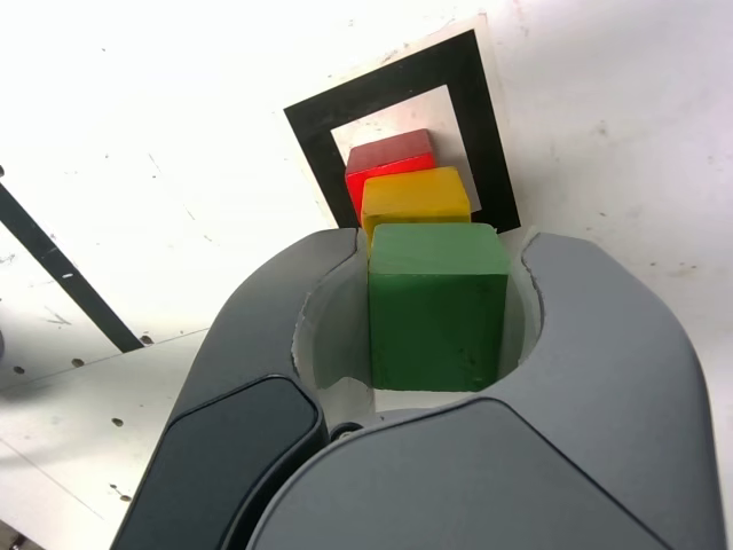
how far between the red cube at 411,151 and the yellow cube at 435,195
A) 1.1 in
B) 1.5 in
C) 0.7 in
B) 1.5 in
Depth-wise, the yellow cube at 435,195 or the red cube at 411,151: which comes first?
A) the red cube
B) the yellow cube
B) the yellow cube
